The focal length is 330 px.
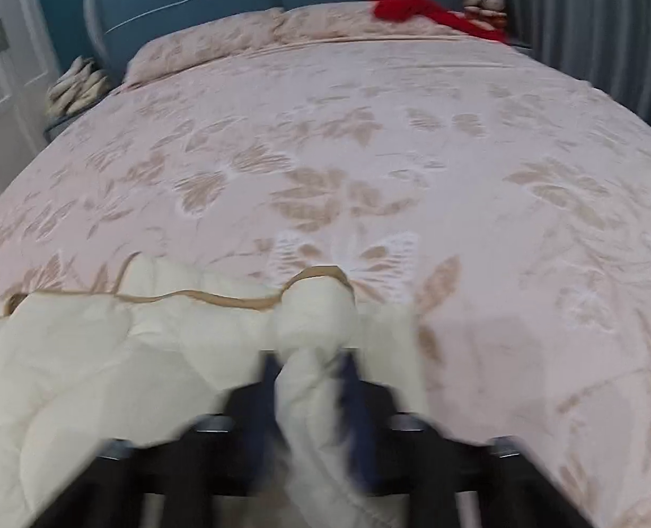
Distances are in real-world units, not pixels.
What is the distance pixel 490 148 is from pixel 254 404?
1.246 feet

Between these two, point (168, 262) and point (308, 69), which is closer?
point (168, 262)

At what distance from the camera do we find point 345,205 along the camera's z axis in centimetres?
27.8

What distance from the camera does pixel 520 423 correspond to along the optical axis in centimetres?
13.6

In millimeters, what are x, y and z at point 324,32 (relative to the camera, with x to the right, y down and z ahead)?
(7, -872, 1013)

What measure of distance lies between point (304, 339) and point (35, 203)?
0.620 meters

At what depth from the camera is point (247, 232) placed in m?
0.269

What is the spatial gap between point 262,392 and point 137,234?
0.894 ft

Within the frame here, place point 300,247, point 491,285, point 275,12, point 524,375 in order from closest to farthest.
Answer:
1. point 524,375
2. point 491,285
3. point 300,247
4. point 275,12

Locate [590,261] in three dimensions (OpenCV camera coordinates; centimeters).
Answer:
(21.9, -0.5, 20.6)

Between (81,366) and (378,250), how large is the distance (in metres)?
0.215

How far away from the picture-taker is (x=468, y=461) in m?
0.065

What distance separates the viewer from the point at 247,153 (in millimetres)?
376

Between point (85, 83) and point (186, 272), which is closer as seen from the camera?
point (186, 272)

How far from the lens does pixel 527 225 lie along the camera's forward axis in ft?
0.789

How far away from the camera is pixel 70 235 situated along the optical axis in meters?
0.319

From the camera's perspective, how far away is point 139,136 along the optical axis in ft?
1.721

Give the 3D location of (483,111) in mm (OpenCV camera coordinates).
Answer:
(247, -239, 429)

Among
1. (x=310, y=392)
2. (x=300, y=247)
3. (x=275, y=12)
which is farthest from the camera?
(x=275, y=12)

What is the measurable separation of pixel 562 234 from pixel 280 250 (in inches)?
9.45

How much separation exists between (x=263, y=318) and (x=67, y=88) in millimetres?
1925

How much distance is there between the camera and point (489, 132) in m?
0.373
